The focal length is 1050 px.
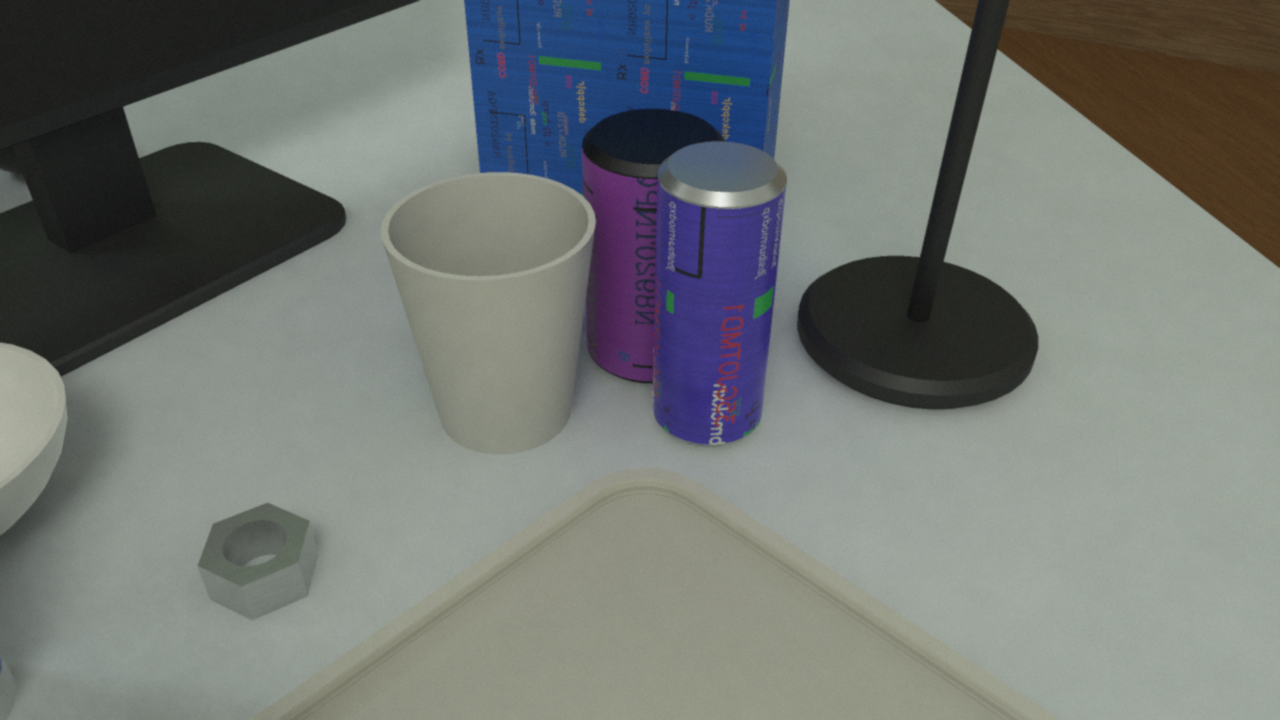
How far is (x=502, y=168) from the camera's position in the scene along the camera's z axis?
585 millimetres

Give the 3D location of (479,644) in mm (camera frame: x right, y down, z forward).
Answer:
(-61, 108, 398)

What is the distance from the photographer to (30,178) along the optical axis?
0.583 metres

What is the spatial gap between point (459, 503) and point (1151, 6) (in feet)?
8.795

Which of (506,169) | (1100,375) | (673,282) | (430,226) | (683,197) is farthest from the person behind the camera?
(506,169)

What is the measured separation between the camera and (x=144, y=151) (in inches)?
28.58

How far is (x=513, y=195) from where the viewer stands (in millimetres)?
485

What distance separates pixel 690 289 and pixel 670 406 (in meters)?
0.068

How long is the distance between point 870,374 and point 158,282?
1.272 ft

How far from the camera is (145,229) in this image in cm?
62.3

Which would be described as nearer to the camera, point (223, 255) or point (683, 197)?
point (683, 197)

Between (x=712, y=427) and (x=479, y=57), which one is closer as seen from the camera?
(x=712, y=427)

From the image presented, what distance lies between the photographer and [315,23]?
664mm

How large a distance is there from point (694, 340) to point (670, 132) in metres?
0.100

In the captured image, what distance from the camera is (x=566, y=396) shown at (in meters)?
0.486

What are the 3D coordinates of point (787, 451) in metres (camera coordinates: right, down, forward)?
(0.069, 0.043, 0.489)

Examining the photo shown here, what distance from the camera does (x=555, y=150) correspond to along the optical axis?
1.871 ft
